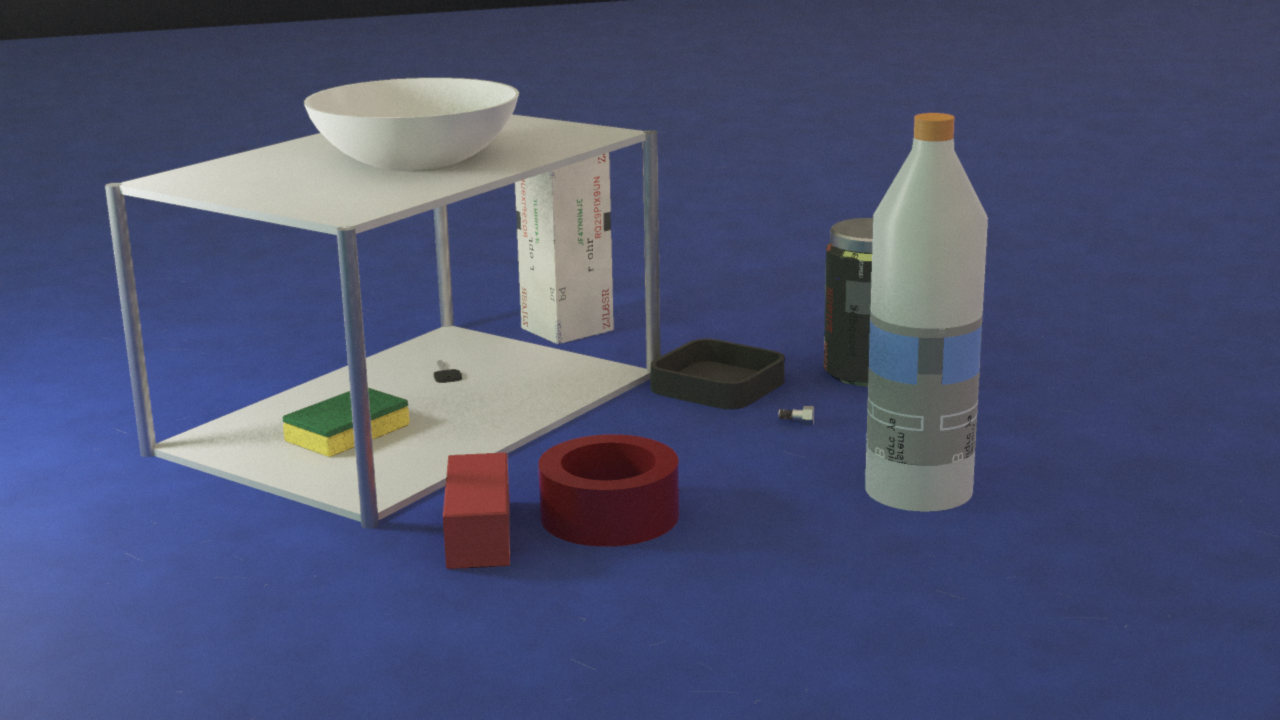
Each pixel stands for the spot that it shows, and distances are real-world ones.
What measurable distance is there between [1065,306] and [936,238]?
2.030 feet

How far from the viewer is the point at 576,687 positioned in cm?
107.4

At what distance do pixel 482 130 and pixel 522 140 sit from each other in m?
0.133

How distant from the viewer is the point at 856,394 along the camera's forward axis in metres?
1.566

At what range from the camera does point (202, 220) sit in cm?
223.2

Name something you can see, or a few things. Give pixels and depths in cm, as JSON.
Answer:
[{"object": "bolt", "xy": [799, 415], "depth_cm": 149.3}, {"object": "key", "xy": [446, 374], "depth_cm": 160.9}]

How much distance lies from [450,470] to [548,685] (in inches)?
10.68

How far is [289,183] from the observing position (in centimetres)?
137.0

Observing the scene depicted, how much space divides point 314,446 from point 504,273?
0.576 meters

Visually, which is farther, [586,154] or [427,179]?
[586,154]

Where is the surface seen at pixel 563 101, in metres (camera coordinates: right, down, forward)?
(-0.140, -0.472, 2.993)

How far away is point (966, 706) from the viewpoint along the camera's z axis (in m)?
1.043

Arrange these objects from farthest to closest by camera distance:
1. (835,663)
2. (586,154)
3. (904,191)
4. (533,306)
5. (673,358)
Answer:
(533,306), (673,358), (586,154), (904,191), (835,663)

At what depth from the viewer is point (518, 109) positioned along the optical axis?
293.0 centimetres

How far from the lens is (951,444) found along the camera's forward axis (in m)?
1.302

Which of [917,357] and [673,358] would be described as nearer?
[917,357]

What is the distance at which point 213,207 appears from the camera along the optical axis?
4.303 ft

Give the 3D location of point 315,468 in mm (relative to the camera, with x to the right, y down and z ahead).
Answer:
(-278, 93, 1406)
